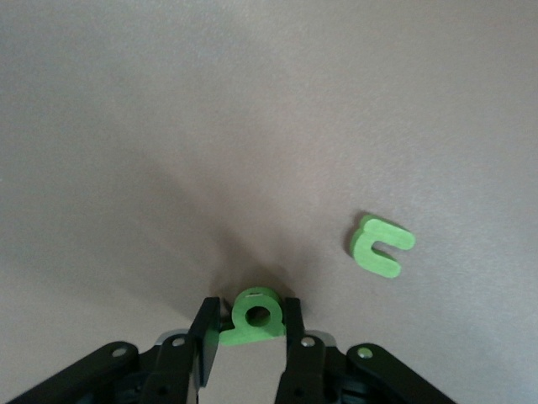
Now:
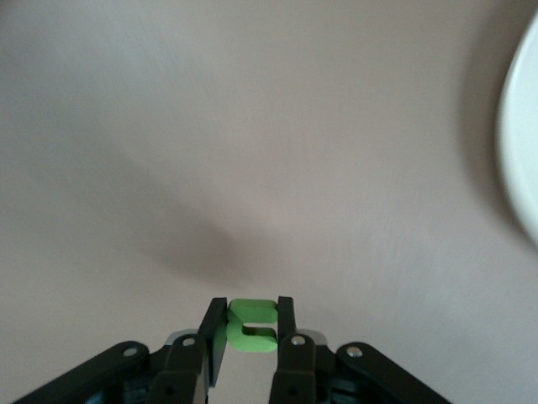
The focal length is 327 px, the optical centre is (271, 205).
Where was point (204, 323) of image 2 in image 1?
on the gripper
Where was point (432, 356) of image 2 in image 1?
out of view
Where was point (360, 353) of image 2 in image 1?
on the gripper
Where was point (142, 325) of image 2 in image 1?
[242, 114]
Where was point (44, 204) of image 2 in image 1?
out of view
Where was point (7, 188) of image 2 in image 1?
out of view
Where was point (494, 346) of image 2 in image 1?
out of view
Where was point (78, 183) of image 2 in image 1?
out of view
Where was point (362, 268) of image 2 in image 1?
out of view
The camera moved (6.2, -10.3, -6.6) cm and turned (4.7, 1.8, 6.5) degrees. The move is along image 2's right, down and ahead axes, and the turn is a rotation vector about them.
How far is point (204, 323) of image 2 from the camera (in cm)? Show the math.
Match in image 1: it moves with the camera, so can't triangulate
Depth by eye ≈ 13.5 cm
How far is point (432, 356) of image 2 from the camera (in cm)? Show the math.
Match in image 1: out of view, so can't triangulate
Depth by eye ≈ 21.8 cm
